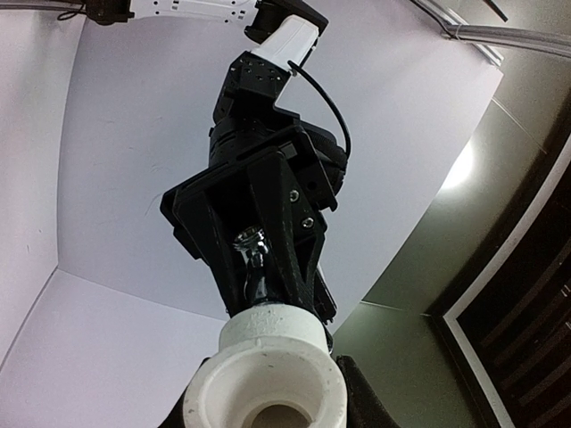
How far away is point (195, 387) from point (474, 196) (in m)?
1.529

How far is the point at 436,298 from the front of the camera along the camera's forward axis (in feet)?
5.294

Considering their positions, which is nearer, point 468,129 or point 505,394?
point 468,129

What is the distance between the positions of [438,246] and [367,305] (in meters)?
0.479

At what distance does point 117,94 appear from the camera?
0.573m

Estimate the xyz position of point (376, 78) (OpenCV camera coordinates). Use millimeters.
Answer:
(215, -301, 614)

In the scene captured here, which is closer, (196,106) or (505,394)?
(196,106)

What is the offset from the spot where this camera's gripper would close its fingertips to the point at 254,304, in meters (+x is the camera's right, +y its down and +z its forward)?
(-0.012, -0.014, 0.030)

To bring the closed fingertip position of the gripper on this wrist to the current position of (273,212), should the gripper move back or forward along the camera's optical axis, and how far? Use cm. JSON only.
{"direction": "forward", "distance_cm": 4.7}

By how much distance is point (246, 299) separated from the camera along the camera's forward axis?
13.1cm

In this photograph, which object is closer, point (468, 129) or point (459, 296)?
point (468, 129)

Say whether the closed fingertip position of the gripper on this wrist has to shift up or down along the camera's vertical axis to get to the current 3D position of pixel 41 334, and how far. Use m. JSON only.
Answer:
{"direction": "down", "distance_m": 0.271}

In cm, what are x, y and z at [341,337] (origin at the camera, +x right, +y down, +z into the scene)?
(27.0, 53.1, 124.0)

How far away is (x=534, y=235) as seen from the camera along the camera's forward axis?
4.155ft

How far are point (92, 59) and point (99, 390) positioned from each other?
77.7cm

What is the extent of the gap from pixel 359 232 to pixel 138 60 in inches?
27.57

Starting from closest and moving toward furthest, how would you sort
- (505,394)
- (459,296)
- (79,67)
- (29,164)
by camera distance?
(29,164)
(79,67)
(505,394)
(459,296)

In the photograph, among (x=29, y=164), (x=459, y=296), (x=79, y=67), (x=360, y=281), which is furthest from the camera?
(x=459, y=296)

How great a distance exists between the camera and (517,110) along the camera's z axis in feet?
3.380

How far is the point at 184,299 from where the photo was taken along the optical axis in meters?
0.915

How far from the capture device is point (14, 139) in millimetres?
392

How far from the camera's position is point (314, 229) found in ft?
0.580

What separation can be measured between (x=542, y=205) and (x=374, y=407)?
1832mm

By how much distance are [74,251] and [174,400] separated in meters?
0.517

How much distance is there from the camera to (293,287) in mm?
123

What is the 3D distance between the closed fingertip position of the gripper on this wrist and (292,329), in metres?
0.026

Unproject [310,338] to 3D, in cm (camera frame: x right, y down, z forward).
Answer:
(0.9, 3.3, 7.8)
